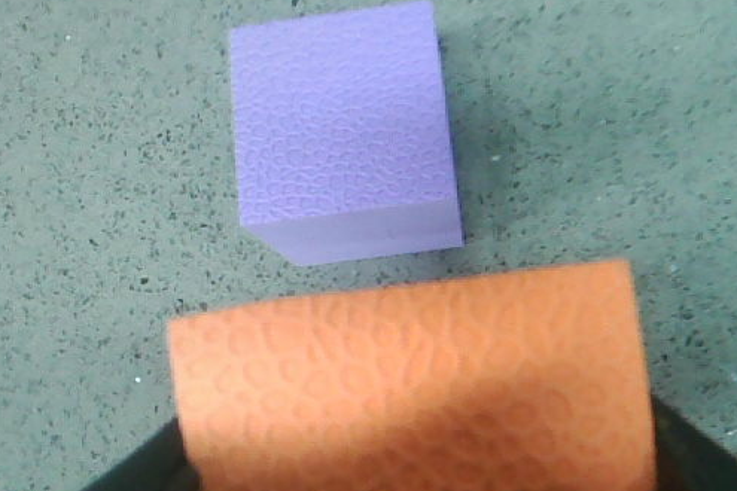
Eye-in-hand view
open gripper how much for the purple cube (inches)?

2.3 inches or so.

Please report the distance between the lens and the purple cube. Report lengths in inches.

Around 7.9 inches.

